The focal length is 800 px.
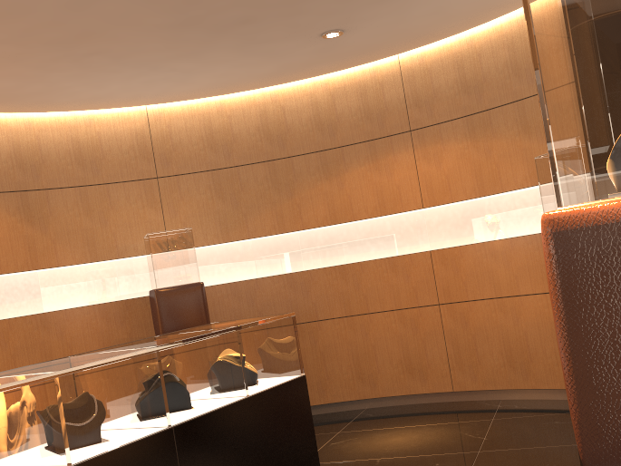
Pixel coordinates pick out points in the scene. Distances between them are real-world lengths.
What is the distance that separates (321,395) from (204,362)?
13.9 ft

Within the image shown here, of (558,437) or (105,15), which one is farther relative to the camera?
(558,437)

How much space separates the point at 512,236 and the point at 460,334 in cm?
106

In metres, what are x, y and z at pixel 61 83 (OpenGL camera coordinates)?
(-2.08, 1.24, -6.67)

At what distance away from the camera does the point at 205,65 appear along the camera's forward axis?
687cm

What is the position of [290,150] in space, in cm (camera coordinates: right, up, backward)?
(-20, 82, -809)

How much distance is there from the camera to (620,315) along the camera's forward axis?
1.38 meters

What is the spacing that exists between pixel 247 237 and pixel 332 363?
4.97ft

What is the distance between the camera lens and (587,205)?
1.42 m

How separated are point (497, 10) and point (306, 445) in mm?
4018

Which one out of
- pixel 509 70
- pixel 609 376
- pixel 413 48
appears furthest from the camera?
pixel 413 48

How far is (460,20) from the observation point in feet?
22.4

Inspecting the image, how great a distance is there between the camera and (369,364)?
7.90 meters

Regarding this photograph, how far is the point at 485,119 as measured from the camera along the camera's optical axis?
7228 millimetres

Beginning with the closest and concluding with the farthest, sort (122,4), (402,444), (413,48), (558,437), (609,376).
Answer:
1. (609,376)
2. (122,4)
3. (558,437)
4. (402,444)
5. (413,48)

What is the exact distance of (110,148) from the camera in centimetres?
788

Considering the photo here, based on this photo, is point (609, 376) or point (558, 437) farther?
point (558, 437)

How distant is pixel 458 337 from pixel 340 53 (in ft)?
9.25

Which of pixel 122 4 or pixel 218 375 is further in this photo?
pixel 122 4

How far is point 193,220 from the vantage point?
26.4 ft

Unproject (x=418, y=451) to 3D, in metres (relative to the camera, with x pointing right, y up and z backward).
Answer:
(0.80, -1.62, -5.92)

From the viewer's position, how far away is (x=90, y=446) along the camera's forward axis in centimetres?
318

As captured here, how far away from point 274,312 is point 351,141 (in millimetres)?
1859
